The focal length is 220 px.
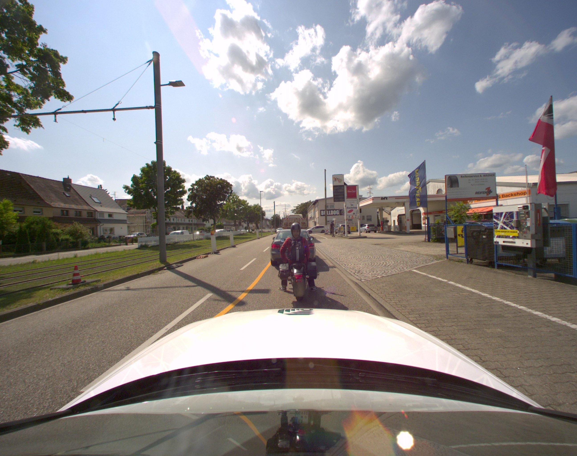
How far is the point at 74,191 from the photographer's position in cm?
3642

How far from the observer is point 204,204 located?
127 feet

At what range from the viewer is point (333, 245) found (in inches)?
652

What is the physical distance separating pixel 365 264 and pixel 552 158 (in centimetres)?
835

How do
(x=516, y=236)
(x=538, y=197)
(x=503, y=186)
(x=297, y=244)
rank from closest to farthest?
(x=297, y=244)
(x=516, y=236)
(x=538, y=197)
(x=503, y=186)

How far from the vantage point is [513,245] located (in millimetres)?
5481

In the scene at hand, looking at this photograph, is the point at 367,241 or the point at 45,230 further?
the point at 45,230

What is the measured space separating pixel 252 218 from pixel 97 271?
66.9 meters

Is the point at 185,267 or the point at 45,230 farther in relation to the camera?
the point at 45,230

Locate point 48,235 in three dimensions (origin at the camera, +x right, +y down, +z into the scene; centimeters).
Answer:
(-2333, 87, 2064)

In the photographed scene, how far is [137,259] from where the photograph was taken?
508 inches

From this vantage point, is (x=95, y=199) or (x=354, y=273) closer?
(x=354, y=273)

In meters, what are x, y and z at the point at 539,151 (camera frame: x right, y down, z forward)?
(9.76, -2.91, 8.51)

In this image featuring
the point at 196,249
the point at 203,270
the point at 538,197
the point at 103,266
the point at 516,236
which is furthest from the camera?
the point at 538,197

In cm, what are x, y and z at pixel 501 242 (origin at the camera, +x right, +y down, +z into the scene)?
(556, 42, 575)

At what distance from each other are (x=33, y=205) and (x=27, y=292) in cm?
3440

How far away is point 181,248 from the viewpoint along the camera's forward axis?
803 inches

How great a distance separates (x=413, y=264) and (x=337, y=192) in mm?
18777

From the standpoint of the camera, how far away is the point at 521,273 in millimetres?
5869

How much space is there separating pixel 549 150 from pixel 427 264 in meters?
6.89

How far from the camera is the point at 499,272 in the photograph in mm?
5747

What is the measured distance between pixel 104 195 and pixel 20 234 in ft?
76.8

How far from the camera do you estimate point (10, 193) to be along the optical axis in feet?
88.1
